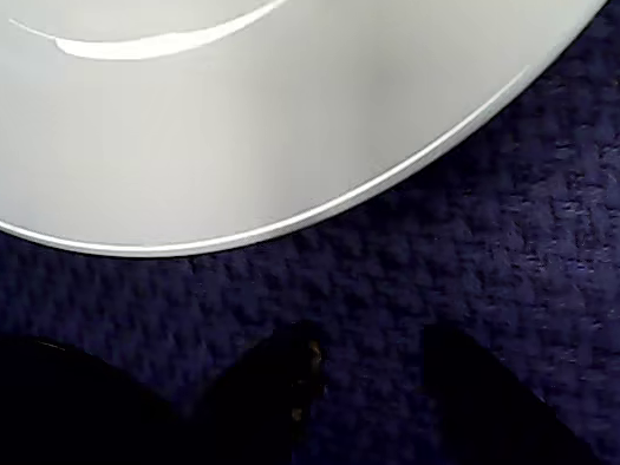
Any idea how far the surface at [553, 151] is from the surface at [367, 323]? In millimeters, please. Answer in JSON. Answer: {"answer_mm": 55}
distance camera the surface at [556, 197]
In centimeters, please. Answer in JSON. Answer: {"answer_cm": 11.1}
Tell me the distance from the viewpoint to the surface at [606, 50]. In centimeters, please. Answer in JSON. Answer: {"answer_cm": 9.7}
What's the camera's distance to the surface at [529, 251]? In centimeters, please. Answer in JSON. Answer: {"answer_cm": 11.7}
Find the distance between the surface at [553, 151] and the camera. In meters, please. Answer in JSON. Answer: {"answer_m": 0.108}
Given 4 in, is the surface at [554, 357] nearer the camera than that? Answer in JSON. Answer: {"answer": false}
